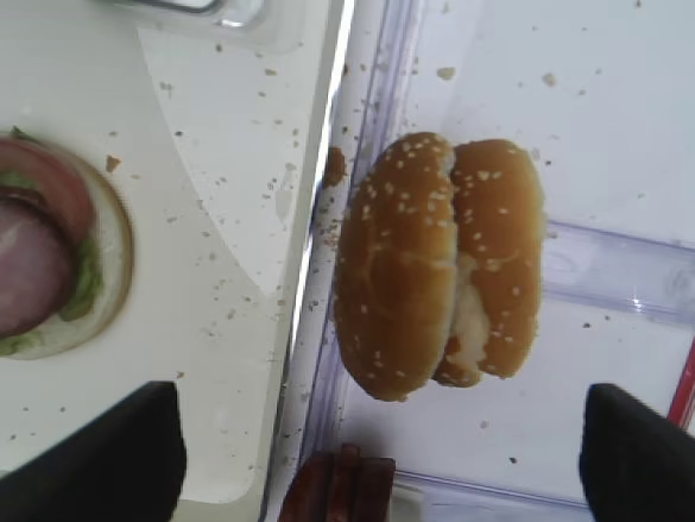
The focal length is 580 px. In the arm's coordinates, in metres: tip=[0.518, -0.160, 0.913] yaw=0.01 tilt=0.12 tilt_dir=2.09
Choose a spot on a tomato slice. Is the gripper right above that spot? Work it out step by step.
Tomato slice: pixel (62, 187)
Where the gripper would land: (391, 339)
Gap right in the image: about -0.129 m
Gap up in the image: about 0.031 m
Image right, in the arm's axes = (cos(yaw), sin(yaw)) = (cos(0.01), sin(0.01)) = (1.000, 0.010)
Image up, in the arm's axes = (-sin(yaw), cos(yaw)) = (-0.010, 1.000)
Move = gap right * image right + gap up * image up = -0.129 * (1.000, 0.010) + 0.031 * (-0.010, 1.000) = (-0.129, 0.030) m
Target = tip + move = (0.518, -0.160) + (-0.129, 0.030) = (0.389, -0.130) m
Length of the move = sqrt((-0.129)^2 + 0.030^2) = 0.132 m
Lined up (within 0.02 m)? 0.132 >= 0.02, so no
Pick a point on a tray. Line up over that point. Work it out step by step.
Tray: pixel (558, 77)
Where the gripper would land: (391, 339)
Gap right in the image: about 0.063 m
Gap up in the image: about 0.075 m
Image right, in the arm's axes = (cos(yaw), sin(yaw)) = (cos(0.01), sin(0.01)) = (1.000, 0.010)
Image up, in the arm's axes = (-sin(yaw), cos(yaw)) = (-0.010, 1.000)
Move = gap right * image right + gap up * image up = 0.063 * (1.000, 0.010) + 0.075 * (-0.010, 1.000) = (0.062, 0.076) m
Target = tip + move = (0.518, -0.160) + (0.062, 0.076) = (0.580, -0.084) m
Length of the move = sqrt(0.062^2 + 0.076^2) = 0.098 m
Lined up to begin with (within 0.02 m)? 0.098 >= 0.02, so no
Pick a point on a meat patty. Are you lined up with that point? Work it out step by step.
Meat patty: pixel (38, 266)
Where the gripper would land: (391, 339)
Gap right in the image: about -0.135 m
Gap up in the image: about 0.002 m
Image right, in the arm's axes = (cos(yaw), sin(yaw)) = (cos(0.01), sin(0.01)) = (1.000, 0.010)
Image up, in the arm's axes = (-sin(yaw), cos(yaw)) = (-0.010, 1.000)
Move = gap right * image right + gap up * image up = -0.135 * (1.000, 0.010) + 0.002 * (-0.010, 1.000) = (-0.135, 0.001) m
Target = tip + move = (0.518, -0.160) + (-0.135, 0.001) = (0.383, -0.159) m
Length of the move = sqrt((-0.135)^2 + 0.001^2) = 0.135 m
Lined up (within 0.02 m)? 0.135 >= 0.02, so no
